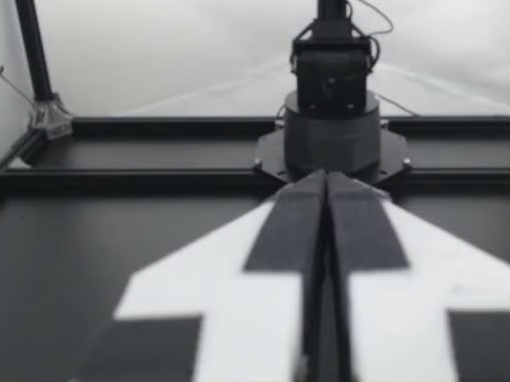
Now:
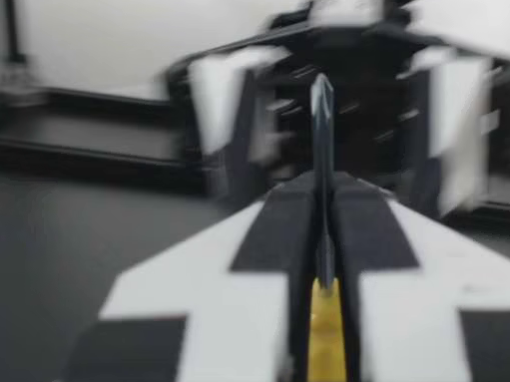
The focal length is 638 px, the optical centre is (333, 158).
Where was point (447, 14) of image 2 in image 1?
[409, 7]
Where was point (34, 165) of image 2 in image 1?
[75, 188]
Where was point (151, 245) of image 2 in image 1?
[181, 241]
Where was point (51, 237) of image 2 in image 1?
[101, 245]
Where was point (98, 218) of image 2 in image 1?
[135, 225]
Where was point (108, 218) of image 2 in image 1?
[143, 224]
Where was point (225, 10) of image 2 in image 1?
[214, 30]
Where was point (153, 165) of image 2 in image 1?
[173, 175]
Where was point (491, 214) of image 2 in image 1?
[460, 179]
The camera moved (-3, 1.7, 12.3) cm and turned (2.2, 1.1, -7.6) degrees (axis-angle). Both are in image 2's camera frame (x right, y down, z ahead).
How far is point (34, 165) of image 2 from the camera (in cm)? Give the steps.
Match in image 1: (75, 188)
Lens distortion: small
Corrected for the turn = (75, 188) rotated by (-2.2, -1.1, 7.6) degrees = (57, 177)
Parallax in x = 57 − 34 = 23 px
Pixels from centre = 57 − 333 = -276 px
Depth = (focal length × move right − pixels from centre × move ahead) / parallax = (638 × (-3) − (-276) × 12.3) / 23 = (-1914 − (-3394.8)) / 23 = 1480.8 / 23 = 64.4 cm
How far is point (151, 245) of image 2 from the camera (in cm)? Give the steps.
Match in image 1: (181, 241)
Lens distortion: small
Corrected for the turn = (181, 241) rotated by (-2.2, -1.1, 7.6) degrees = (156, 245)
Parallax in x = 156 − 151 = 5 px, too small to triangulate
Estimated depth ≈ 54.7 cm
